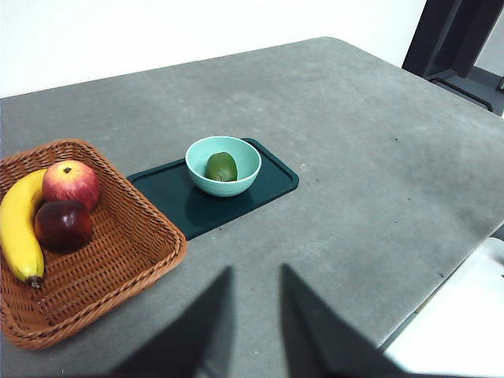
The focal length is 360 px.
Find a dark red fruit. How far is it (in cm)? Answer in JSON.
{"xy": [64, 225], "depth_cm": 42.5}
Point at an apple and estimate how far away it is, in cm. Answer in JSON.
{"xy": [72, 183], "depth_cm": 45.9}
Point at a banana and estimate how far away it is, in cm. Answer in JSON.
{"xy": [17, 231], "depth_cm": 42.1}
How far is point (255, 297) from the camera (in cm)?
45.7
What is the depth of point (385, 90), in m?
0.963
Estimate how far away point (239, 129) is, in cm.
73.5
